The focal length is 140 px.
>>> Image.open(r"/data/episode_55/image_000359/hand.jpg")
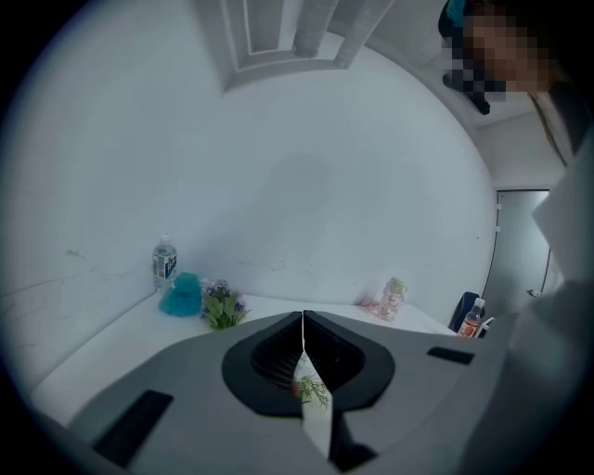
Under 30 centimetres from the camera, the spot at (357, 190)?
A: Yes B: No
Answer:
B
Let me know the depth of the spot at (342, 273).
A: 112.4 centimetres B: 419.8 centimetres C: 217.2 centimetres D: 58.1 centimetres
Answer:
D
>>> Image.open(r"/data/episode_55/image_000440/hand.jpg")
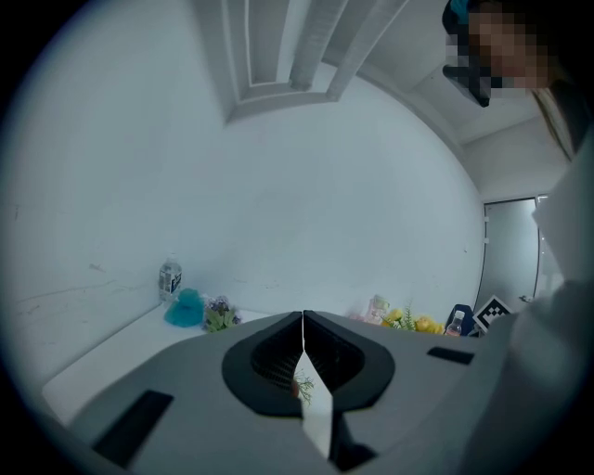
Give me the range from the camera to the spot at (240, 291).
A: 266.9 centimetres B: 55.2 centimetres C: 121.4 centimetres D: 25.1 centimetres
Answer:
B
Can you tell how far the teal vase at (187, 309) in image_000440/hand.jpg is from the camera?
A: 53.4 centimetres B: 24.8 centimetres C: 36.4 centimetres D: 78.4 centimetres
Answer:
C
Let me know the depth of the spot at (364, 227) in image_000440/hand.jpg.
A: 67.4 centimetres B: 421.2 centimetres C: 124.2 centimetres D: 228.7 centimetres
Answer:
A
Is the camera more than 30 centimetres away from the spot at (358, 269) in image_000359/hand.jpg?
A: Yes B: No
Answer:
A
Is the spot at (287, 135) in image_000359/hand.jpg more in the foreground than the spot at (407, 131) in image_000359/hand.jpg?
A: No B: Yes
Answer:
B
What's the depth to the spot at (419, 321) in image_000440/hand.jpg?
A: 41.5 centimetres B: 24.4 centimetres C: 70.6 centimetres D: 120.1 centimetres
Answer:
B
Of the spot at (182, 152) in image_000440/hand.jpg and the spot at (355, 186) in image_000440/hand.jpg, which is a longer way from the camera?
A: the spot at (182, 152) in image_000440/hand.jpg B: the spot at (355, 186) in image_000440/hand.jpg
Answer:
B
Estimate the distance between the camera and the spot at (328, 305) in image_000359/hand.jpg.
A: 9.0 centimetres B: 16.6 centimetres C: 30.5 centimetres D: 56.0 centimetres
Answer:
D
